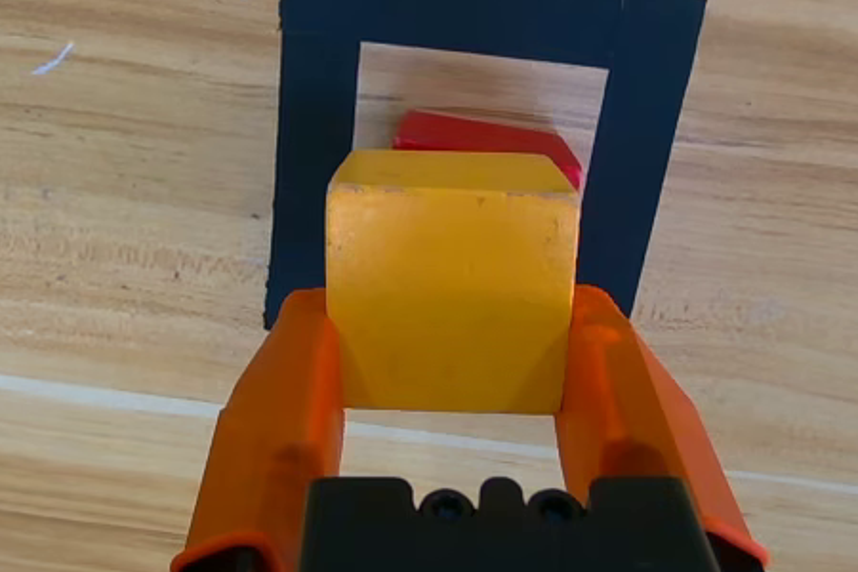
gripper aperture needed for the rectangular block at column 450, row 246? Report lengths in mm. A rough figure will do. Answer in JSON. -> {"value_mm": 41}
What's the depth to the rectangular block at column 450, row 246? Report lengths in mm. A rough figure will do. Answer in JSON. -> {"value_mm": 122}
